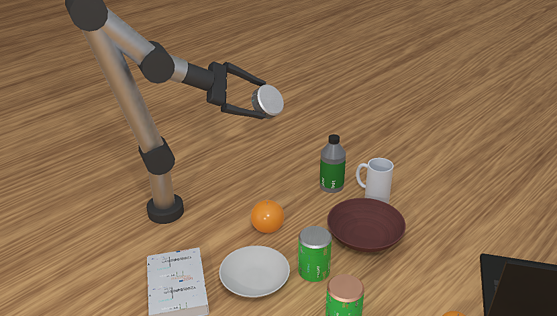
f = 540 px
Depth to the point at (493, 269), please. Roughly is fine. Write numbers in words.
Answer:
One hundred twenty-three centimetres
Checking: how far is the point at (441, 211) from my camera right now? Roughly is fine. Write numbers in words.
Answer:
One hundred forty-three centimetres
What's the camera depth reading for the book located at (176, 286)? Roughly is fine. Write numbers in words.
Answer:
One hundred eighteen centimetres
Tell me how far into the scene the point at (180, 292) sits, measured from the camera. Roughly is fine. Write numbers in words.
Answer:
One hundred sixteen centimetres
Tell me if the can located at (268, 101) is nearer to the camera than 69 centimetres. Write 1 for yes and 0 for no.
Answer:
0
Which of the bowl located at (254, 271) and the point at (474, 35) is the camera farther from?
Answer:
The point at (474, 35)
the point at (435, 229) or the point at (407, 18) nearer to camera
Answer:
The point at (435, 229)
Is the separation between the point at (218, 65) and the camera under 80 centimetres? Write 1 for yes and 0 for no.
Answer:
0
